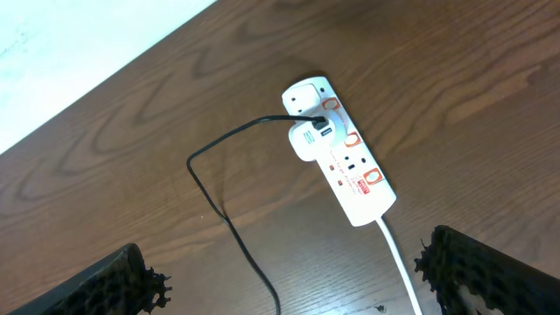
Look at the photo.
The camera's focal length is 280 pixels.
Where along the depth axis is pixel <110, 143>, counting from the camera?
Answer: 504 mm
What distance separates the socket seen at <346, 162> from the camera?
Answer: 369 mm
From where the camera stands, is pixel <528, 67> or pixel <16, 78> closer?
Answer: Pixel <528, 67>
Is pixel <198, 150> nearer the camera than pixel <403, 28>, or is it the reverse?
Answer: Pixel <403, 28>
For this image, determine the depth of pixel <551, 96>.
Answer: 338 mm
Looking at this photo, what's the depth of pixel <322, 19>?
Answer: 418 mm
